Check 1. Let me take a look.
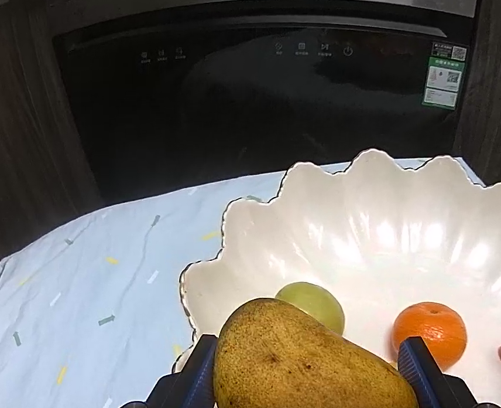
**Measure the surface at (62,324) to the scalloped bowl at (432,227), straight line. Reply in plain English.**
Somewhere around 0.310 m.

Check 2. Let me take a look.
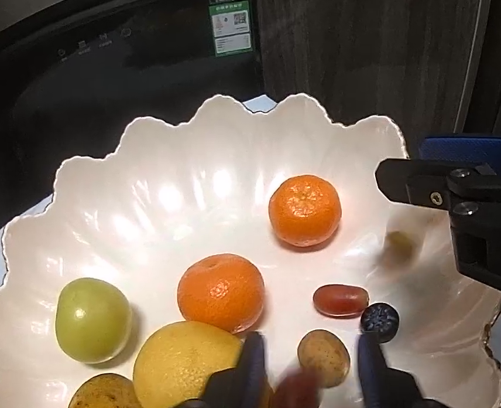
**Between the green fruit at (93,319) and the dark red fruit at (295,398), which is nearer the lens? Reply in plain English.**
That's the dark red fruit.

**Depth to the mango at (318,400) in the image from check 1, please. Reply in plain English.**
It's 0.080 m away.

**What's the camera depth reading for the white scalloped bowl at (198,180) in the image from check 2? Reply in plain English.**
The white scalloped bowl at (198,180) in the image from check 2 sits about 0.265 m away.

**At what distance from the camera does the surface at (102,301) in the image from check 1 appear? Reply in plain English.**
Maybe 0.271 m.

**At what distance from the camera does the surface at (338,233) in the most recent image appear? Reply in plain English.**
Depth: 0.230 m.

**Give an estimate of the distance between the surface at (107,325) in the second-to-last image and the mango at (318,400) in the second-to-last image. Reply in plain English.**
The distance is about 0.219 m.

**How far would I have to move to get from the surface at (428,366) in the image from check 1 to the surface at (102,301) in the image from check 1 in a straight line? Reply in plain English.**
My estimate is 0.257 m.

